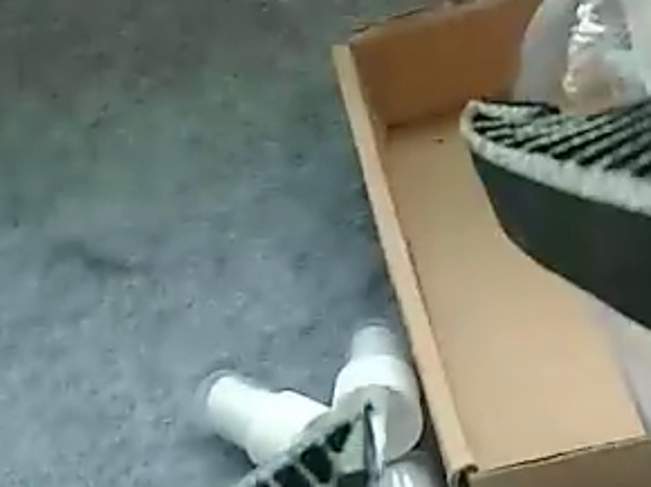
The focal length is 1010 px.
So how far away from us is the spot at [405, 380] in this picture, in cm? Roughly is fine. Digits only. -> 25
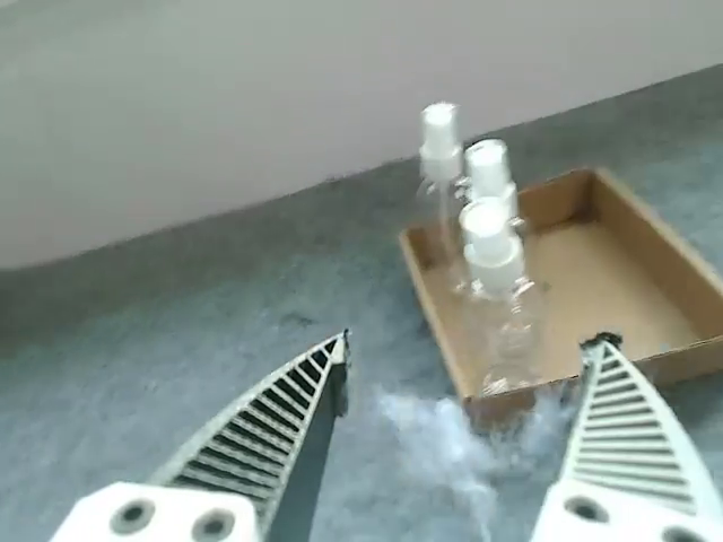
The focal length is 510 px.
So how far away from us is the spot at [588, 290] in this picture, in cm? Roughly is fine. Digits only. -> 34
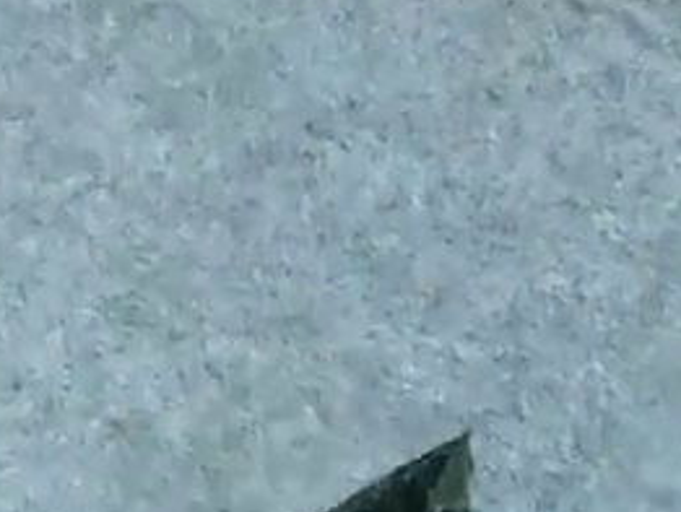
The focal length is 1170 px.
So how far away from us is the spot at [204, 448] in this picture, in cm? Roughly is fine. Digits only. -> 27
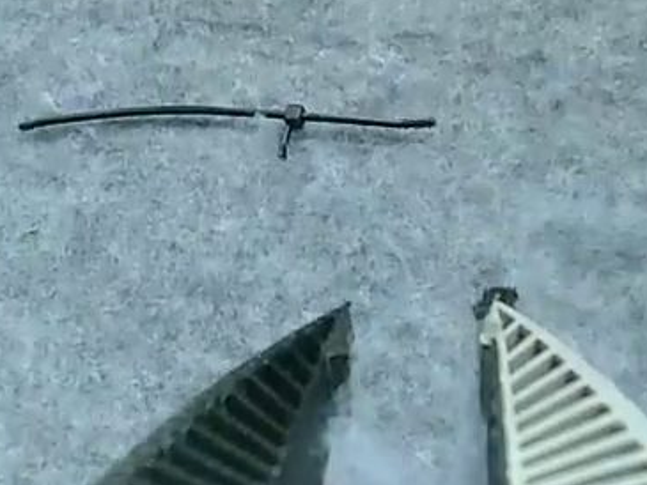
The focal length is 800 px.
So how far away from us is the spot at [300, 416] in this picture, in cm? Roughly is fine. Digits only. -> 11
